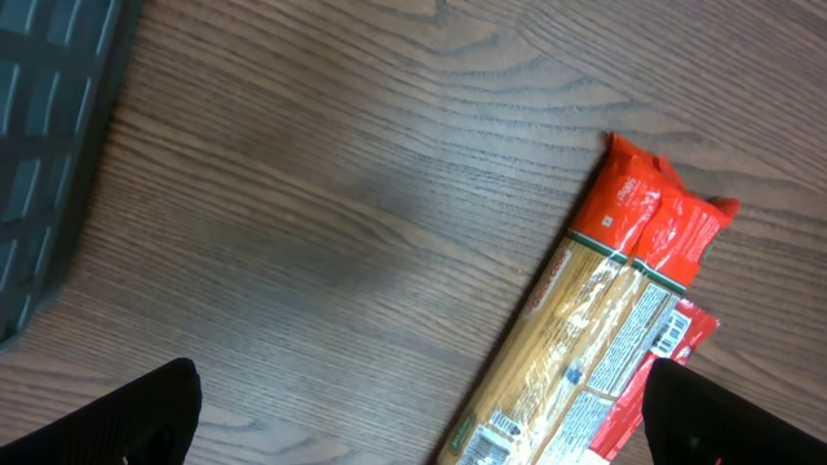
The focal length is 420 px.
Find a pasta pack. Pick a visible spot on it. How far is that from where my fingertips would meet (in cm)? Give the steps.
Where the fingertips would meet: pixel (411, 382), depth ≈ 9.5 cm
Pasta pack: pixel (622, 270), depth ≈ 24.8 cm
Forward = object depth − fingertip depth = 24.8 − 9.5 = 15.3 cm
Right of the fingertips ≈ 12.4 cm
Down from the fingertips ≈ -1.2 cm
Total distance = √(forward² + right² + down²) = √(15.3² + 12.4² + (-1.2)²) = 19.7 cm
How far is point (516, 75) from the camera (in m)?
0.252
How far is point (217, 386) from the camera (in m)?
0.275
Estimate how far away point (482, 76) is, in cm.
25.0
